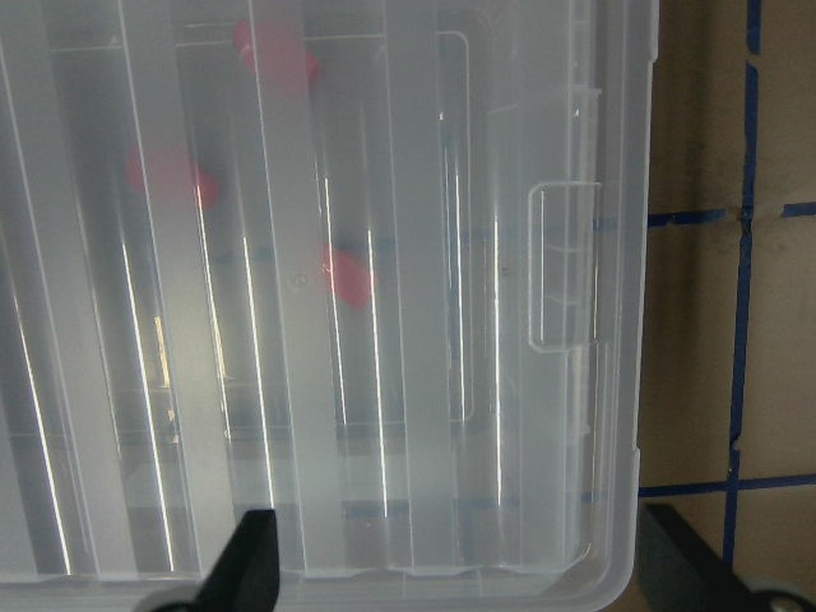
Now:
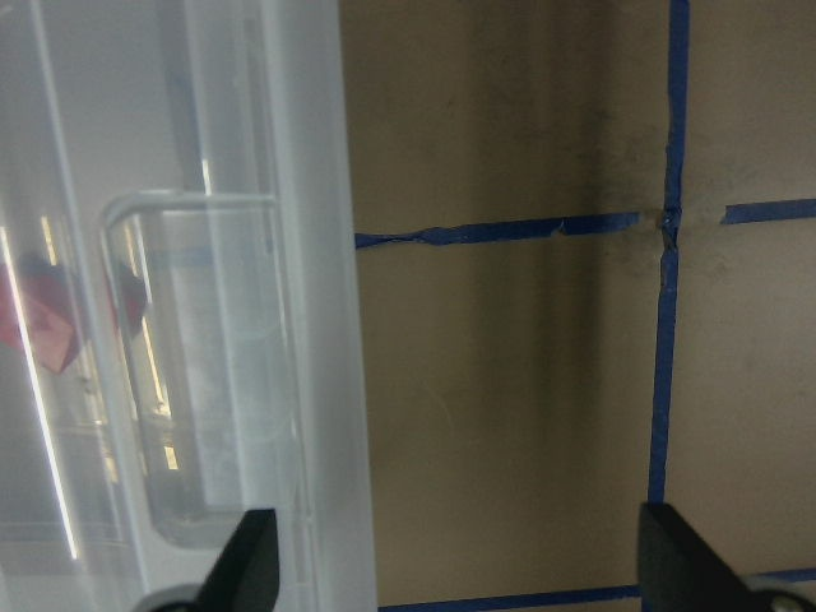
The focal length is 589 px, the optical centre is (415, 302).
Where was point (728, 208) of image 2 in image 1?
[785, 206]
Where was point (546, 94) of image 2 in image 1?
[664, 133]
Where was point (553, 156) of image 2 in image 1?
[668, 172]
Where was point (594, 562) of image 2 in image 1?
[691, 462]
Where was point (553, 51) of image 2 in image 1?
[670, 105]
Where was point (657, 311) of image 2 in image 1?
[737, 277]
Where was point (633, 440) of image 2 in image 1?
[720, 369]
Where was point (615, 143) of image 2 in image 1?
[709, 163]
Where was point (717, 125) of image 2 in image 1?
[777, 151]
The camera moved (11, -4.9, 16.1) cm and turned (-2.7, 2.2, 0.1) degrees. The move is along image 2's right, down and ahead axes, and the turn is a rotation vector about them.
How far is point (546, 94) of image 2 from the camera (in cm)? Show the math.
Same point in image 1: (664, 133)
Lens distortion: small
With the camera's turn undone = (664, 133) rotated by (2.7, -2.2, -0.1) degrees = (641, 105)
Disparity in x = 641 - 546 = 95 px
Pixels from centre = 641 - 415 = 226 px
Depth = (focal length * move right - pixels from centre * move ahead) / disparity = (589 * 11 - 226 * 16.1) / 95 = (6479 - 3638.6) / 95 = 2840.4 / 95 = 29.9 cm
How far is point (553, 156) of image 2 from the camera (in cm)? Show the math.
Same point in image 1: (668, 172)
Lens distortion: small
With the camera's turn undone = (668, 172) rotated by (2.7, -2.2, -0.1) degrees = (644, 144)
Disparity in x = 644 - 553 = 91 px
Pixels from centre = 644 - 415 = 229 px
Depth = (focal length * move right - pixels from centre * move ahead) / disparity = (589 * 11 - 229 * 16.1) / 91 = (6479 - 3686.9) / 91 = 2792.1 / 91 = 30.7 cm
